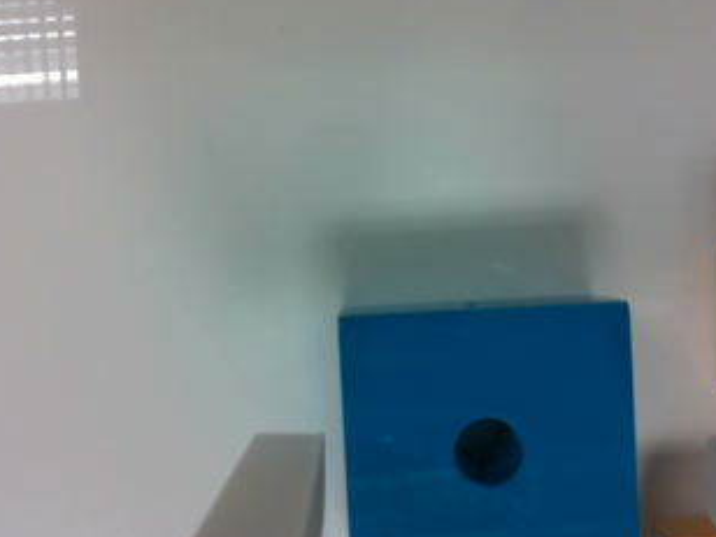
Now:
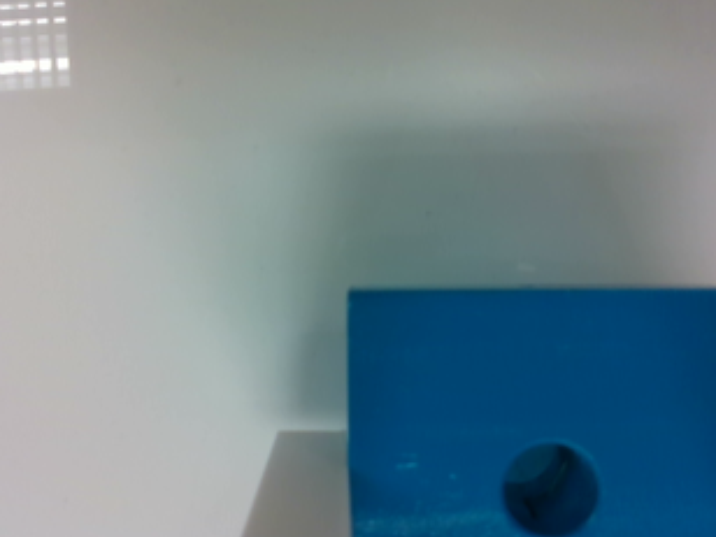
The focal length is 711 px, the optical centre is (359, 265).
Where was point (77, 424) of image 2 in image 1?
[126, 427]
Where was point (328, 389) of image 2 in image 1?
[331, 399]
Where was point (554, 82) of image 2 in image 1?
[514, 150]
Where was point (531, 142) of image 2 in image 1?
[495, 198]
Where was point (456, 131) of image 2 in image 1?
[435, 189]
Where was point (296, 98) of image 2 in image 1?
[305, 163]
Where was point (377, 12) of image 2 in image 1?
[370, 94]
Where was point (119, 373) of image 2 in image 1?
[161, 385]
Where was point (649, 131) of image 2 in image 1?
[591, 189]
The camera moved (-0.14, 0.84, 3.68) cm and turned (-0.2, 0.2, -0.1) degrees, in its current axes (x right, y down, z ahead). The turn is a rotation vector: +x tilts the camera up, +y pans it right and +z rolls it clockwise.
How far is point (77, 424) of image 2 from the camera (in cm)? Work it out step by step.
Match in image 1: (126, 427)
Lens distortion: small
Without the rotation = (126, 427) rotated by (0.2, -0.2, 0.1) degrees = (123, 424)
Disparity in x = 123 - 77 = 46 px
Pixels from centre = 123 - 359 = -236 px
Depth = (focal length * move right - pixels from centre * move ahead) / disparity = (711 * (-0.14) - (-236) * 3.68) / 46 = (-99.54 - (-868.48)) / 46 = 768.94 / 46 = 16.7 cm
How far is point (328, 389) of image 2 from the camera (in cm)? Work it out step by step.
Match in image 1: (331, 399)
Lens distortion: small
Without the rotation = (331, 399) rotated by (0.2, -0.2, 0.1) degrees = (328, 396)
Disparity in y = 396 - 389 = 7 px, too small to triangulate
Depth by eye ~ 16.4 cm
